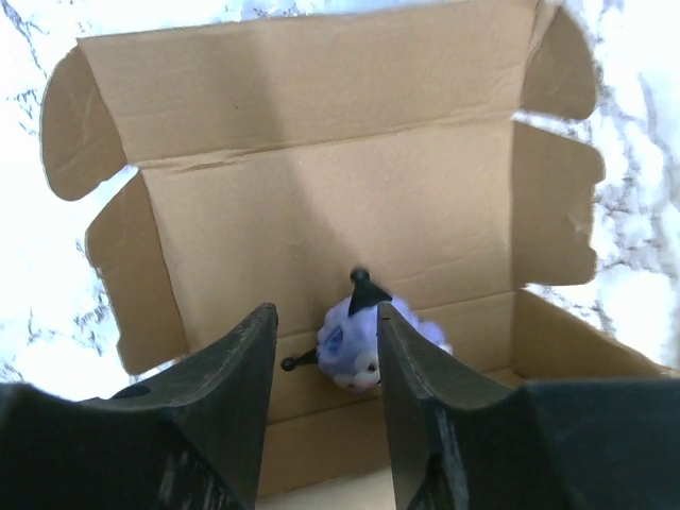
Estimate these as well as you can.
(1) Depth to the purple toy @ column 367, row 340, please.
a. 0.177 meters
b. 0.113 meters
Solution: a
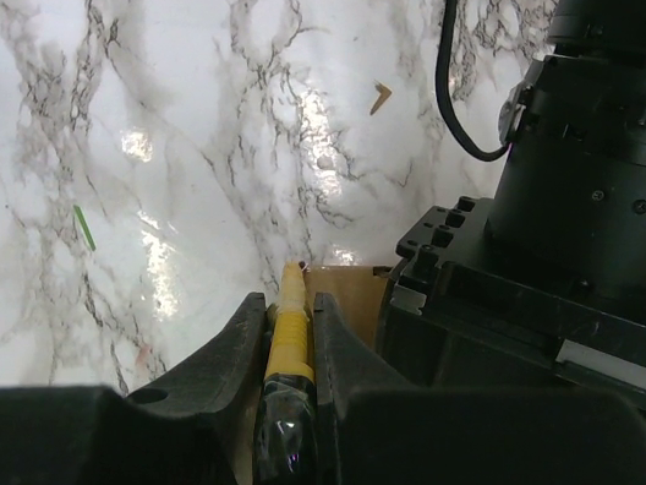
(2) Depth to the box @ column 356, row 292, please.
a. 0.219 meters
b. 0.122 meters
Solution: a
